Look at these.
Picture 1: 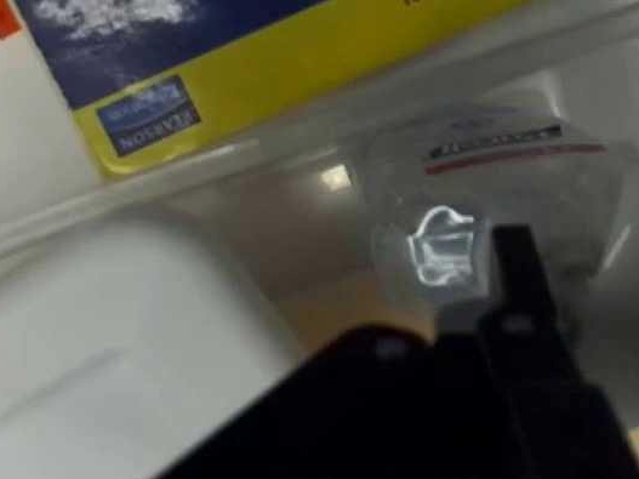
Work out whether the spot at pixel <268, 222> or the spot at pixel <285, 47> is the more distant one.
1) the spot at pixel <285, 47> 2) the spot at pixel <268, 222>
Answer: 2)
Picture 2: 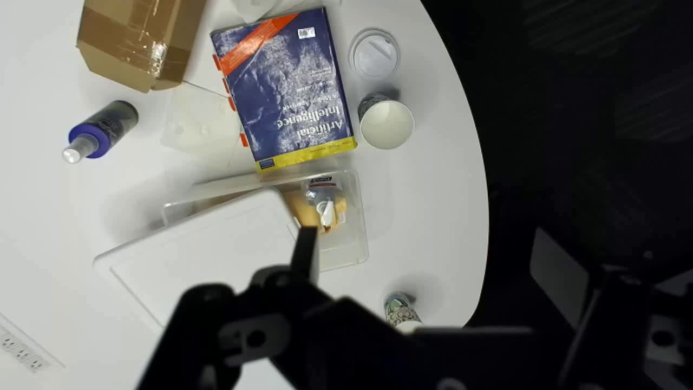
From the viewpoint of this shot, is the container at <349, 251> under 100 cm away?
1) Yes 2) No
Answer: 1)
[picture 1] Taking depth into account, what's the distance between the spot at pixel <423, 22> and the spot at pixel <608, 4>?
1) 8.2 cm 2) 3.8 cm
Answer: 1)
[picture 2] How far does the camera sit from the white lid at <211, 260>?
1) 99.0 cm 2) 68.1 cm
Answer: 2)
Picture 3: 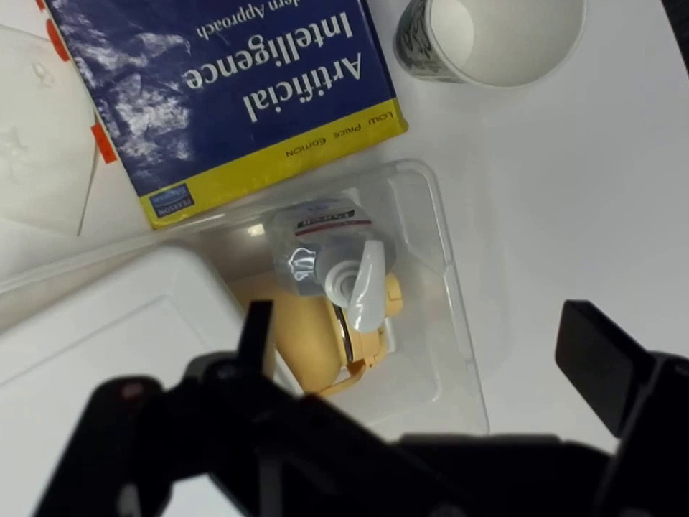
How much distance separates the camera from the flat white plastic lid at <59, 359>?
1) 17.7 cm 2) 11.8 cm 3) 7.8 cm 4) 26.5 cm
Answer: 4)
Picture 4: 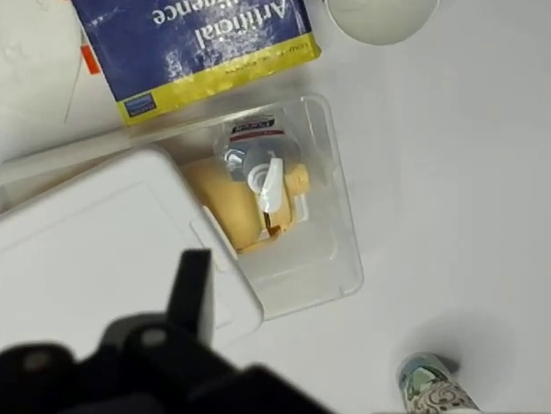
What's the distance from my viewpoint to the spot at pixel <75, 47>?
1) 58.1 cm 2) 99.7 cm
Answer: 1)
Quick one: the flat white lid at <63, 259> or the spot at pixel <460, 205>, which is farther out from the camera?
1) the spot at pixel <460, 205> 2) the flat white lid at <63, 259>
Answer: 1)
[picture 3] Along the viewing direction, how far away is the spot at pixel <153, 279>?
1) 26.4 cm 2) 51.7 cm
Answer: 1)
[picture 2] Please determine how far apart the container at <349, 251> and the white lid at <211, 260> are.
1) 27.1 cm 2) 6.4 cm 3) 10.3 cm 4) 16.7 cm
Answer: 1)
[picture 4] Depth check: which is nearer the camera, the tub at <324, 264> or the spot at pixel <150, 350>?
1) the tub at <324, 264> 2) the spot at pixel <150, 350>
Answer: 2)
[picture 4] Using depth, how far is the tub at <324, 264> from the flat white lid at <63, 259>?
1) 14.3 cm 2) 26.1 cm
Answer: 2)
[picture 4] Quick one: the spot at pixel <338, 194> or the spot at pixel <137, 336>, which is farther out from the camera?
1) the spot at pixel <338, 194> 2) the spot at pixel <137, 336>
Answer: 1)
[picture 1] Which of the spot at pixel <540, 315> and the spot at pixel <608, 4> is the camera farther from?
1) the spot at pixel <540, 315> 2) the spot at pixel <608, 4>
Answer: 2)
